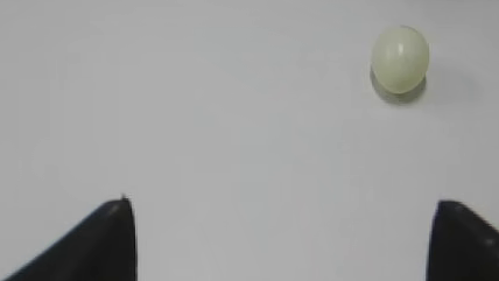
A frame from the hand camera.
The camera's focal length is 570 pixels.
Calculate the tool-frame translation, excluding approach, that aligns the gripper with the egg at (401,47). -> right: 103 mm, then down: 62 mm
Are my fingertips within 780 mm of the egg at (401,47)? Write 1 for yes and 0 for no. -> 1
